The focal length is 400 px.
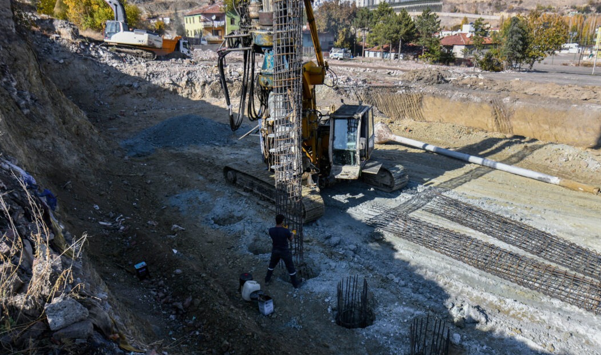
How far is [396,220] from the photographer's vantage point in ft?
31.1

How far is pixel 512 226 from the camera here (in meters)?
9.19

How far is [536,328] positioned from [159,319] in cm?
569

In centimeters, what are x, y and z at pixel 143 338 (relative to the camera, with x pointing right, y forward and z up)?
(-190, 482, -195)

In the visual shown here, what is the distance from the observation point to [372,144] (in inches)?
428

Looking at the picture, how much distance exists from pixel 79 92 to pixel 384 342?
19.1 m

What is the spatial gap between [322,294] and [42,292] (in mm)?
4356

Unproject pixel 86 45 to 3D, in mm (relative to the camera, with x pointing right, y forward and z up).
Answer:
(-11659, 21560, 7185)

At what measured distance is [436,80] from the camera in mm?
22375

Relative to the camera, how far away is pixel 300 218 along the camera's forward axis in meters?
7.51

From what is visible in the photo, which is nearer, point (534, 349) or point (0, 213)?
point (0, 213)

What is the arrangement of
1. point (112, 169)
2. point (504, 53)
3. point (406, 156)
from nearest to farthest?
point (112, 169) → point (406, 156) → point (504, 53)

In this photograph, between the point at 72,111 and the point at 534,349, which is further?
the point at 72,111

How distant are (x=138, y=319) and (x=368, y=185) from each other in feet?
25.0

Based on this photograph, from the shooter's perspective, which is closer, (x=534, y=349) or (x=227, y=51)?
(x=534, y=349)

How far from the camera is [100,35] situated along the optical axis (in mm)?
29166

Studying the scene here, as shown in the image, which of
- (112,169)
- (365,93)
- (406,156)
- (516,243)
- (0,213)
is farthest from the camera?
(365,93)

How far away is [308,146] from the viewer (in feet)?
32.4

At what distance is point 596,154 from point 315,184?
10673mm

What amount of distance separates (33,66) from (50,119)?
1724mm

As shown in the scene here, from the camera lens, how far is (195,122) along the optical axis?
1657 cm

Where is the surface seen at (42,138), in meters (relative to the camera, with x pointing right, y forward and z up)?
(-6.23, 9.55, 0.95)

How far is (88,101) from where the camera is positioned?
61.6ft
